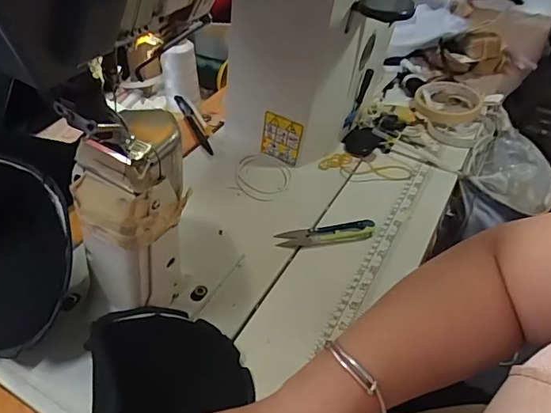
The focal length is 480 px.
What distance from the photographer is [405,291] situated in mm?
356

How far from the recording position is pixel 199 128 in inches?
24.29

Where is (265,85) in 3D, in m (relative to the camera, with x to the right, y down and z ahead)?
(-0.013, -0.154, 0.616)

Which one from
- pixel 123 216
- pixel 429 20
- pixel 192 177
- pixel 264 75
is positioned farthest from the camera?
pixel 429 20

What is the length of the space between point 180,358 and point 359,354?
128 millimetres

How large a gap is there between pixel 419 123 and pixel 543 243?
36.3 centimetres

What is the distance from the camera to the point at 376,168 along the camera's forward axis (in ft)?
1.95

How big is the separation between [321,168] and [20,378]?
1.244 feet

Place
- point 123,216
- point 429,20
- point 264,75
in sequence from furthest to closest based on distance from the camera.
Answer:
point 429,20 > point 264,75 > point 123,216

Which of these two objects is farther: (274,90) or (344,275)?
(274,90)

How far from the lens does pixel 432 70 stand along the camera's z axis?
2.571 feet

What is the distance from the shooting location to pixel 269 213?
0.52 metres

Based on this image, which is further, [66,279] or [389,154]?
[389,154]

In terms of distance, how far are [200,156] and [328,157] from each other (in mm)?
157

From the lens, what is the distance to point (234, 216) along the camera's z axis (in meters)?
0.52

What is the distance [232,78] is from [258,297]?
292mm

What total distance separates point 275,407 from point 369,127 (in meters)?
0.43

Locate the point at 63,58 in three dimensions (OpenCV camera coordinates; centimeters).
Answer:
(-9.0, -6.3, 20.2)

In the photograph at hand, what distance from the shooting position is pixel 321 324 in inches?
16.88

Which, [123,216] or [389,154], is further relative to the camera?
[389,154]

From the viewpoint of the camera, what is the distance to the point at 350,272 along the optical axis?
1.541 feet

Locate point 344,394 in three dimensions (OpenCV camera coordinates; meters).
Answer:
(0.042, 0.116, 0.299)

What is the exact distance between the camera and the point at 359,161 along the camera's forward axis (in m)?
0.60
